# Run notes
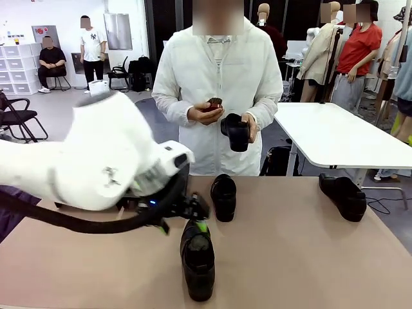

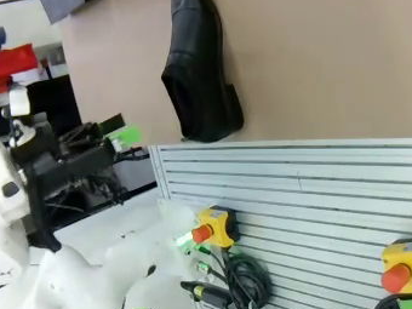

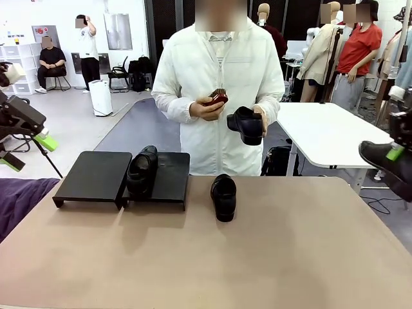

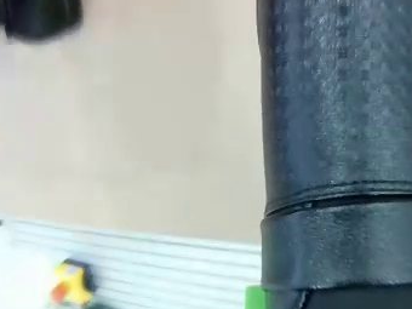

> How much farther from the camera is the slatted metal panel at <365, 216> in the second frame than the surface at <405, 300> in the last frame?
0.642 meters
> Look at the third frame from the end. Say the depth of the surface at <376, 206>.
0.708 meters
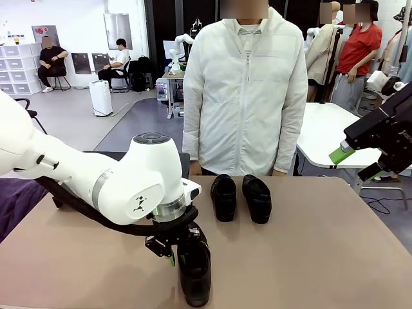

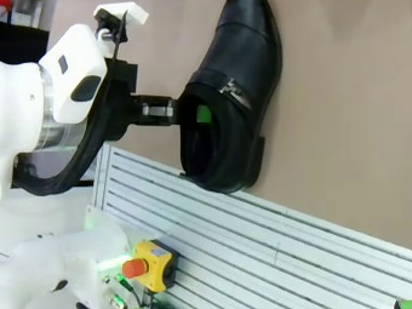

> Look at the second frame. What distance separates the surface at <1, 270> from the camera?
0.592 meters
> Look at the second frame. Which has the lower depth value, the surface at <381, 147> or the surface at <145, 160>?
The surface at <381, 147>
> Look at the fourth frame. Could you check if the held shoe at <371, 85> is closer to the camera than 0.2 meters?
Yes
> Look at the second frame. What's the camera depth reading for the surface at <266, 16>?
0.596 meters
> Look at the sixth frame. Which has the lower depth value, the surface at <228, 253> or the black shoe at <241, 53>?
The black shoe at <241, 53>
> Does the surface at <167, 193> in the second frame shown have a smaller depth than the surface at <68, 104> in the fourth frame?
No
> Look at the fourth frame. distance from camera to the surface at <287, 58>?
0.109 meters
